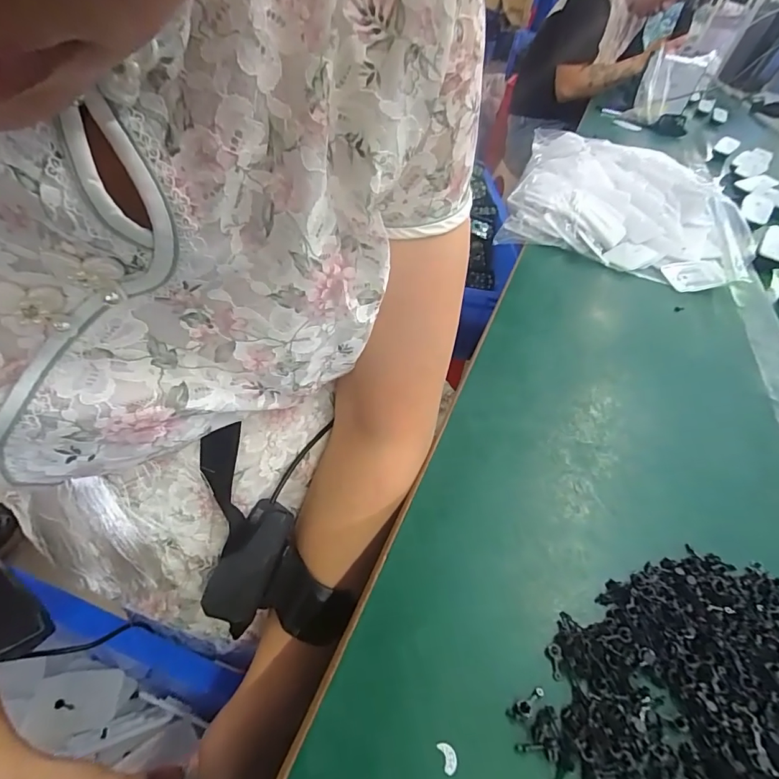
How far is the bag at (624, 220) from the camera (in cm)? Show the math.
Edge pixels: (516, 186), (755, 254)
Real size ≈ 34.1 cm
Size in pixels = √((755 - 516)² + (254 - 186)²) = 248 px
Focal length ≈ 430 px
Distance = focal length · real size / size in pixels = 430 · 34.1 / 248 = 59.1 cm
